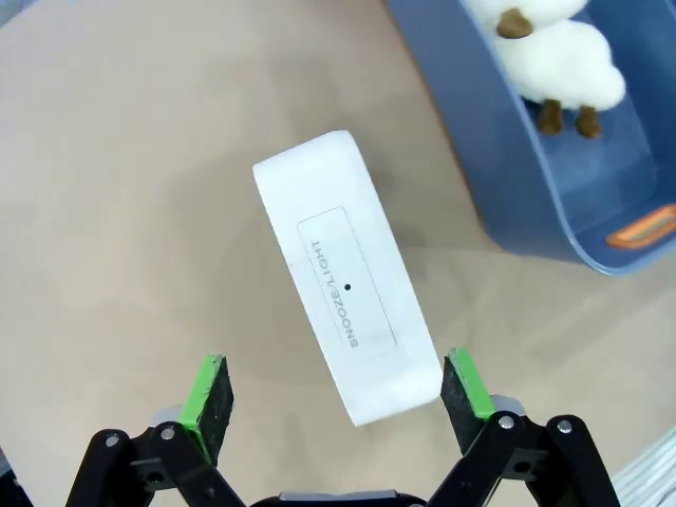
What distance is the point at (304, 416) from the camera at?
9.1 in
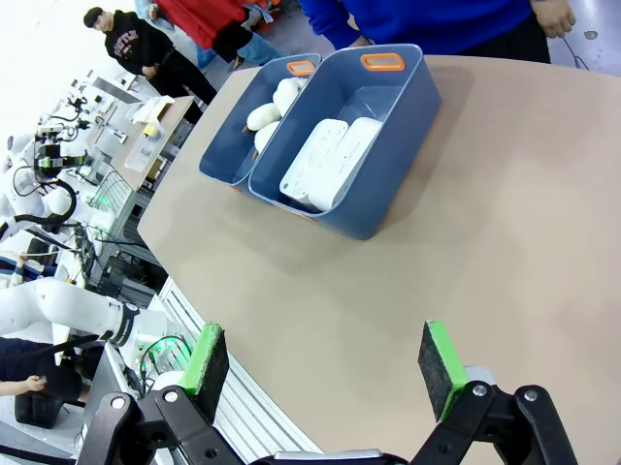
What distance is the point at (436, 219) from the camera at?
16.0 in
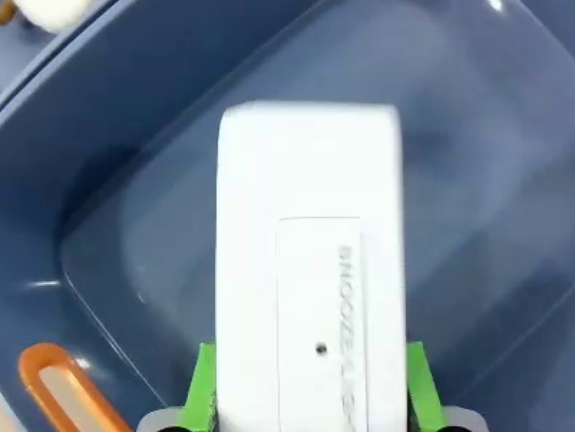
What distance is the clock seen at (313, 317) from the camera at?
4.3 in
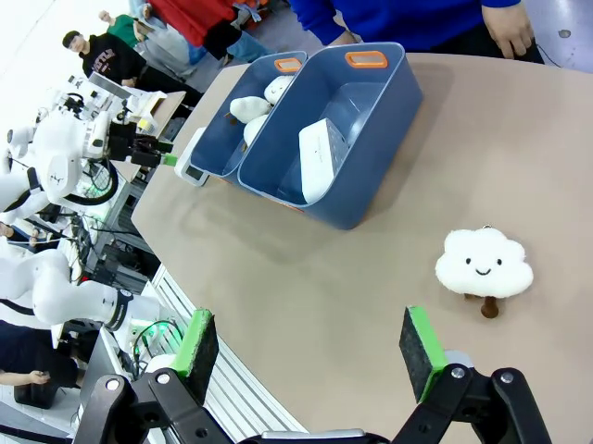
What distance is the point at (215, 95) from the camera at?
38.1 in
